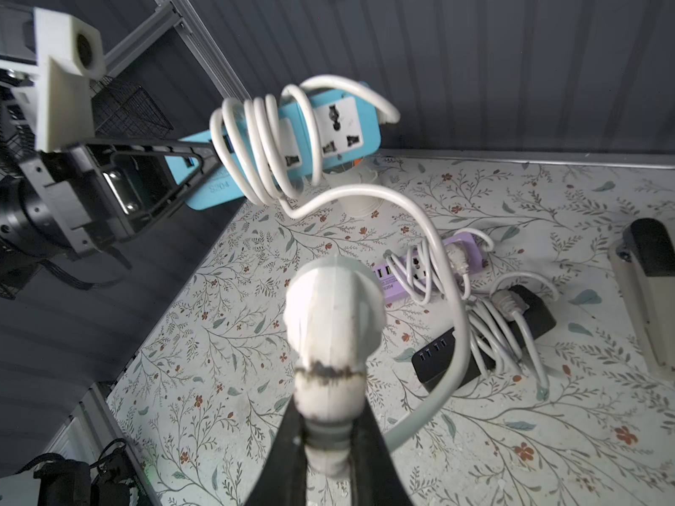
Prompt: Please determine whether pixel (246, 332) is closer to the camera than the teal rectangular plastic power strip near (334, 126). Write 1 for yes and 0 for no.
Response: 0

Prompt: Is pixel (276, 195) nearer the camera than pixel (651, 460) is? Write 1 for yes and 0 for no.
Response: 1

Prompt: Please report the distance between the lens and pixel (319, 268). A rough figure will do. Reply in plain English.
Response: Approximately 9 cm.

